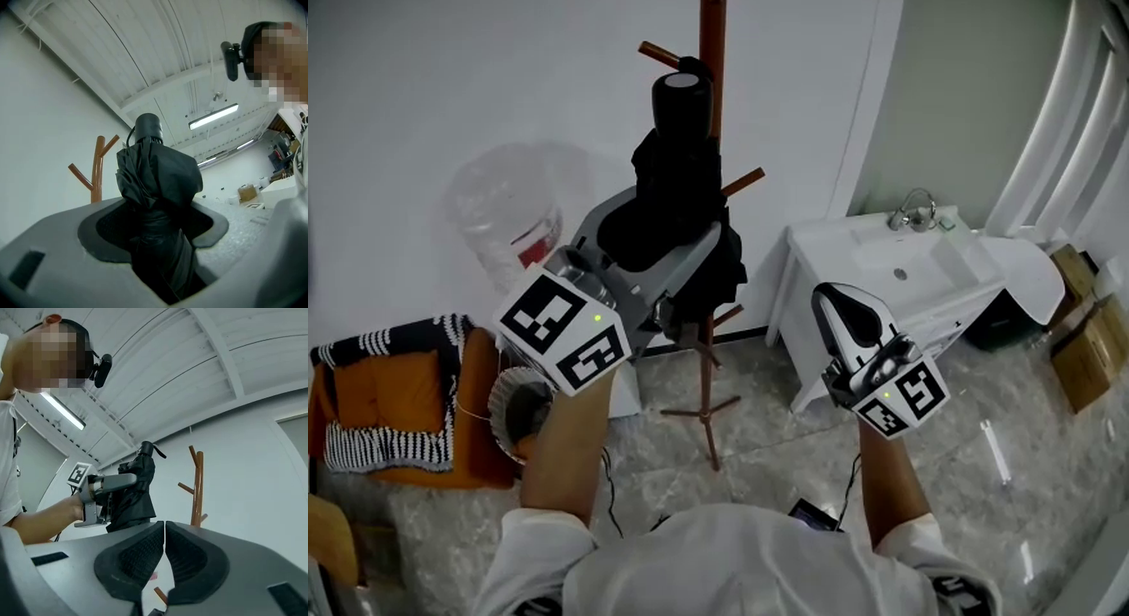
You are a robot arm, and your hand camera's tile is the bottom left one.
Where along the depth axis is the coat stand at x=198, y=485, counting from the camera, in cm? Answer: 38.6 cm
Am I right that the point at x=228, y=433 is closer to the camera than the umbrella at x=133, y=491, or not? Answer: No
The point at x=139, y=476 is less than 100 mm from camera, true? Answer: No
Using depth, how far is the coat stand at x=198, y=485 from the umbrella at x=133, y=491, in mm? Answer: 267 mm
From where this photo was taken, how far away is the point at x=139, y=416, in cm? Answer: 175.4 cm
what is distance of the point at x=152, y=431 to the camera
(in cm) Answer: 193.5 cm
